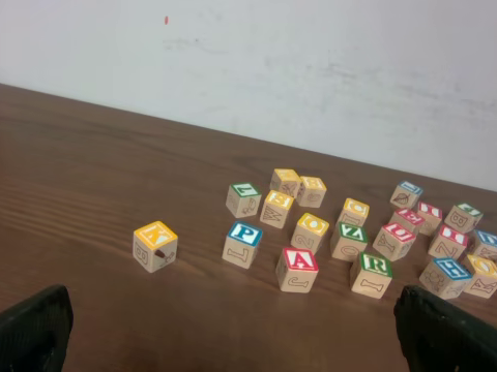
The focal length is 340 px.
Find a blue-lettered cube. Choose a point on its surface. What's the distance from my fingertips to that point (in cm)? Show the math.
Where the fingertips would meet: at (227, 305), depth ≈ 9.5 cm
Blue-lettered cube: at (243, 237), depth ≈ 32.9 cm
Forward = object depth - fingertip depth = 32.9 - 9.5 = 23.4 cm
Right of the fingertips ≈ 1.3 cm
Down from the fingertips ≈ 1.6 cm
Straight-line distance = sqrt(forward^2 + right^2 + down^2) = sqrt(23.4^2 + 1.3^2 + 1.6^2) = 23.5 cm
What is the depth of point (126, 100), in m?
0.626
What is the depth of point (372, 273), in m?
0.321
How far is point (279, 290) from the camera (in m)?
0.319
